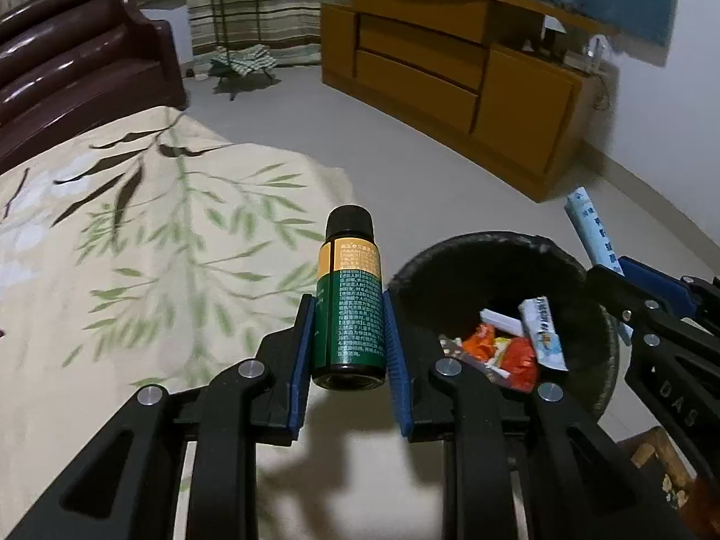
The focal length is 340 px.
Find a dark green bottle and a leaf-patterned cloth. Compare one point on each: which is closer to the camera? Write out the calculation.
Dark green bottle: at (348, 338), depth ~ 9.8 cm
Leaf-patterned cloth: at (143, 251), depth ~ 19.3 cm
Comparison: 9.8 < 19.3
Closer: dark green bottle
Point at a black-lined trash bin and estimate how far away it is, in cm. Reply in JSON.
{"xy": [461, 276], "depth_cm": 36.0}
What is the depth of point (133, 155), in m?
0.301
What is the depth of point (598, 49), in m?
0.877
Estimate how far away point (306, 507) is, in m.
0.097
